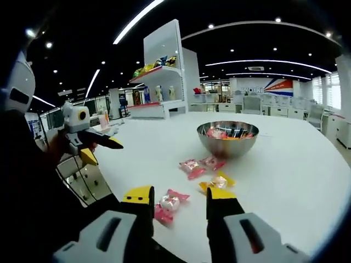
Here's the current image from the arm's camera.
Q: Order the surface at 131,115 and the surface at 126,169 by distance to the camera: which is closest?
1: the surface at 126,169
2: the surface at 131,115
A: 1
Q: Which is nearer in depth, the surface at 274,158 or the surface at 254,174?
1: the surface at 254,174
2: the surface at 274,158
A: 1
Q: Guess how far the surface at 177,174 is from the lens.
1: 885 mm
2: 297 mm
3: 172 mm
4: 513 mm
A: 2
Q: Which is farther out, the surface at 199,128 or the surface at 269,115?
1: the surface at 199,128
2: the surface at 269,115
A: 2
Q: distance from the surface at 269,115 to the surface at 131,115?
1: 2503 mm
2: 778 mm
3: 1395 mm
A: 1
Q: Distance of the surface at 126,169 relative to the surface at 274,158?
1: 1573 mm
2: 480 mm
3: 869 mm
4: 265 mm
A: 2
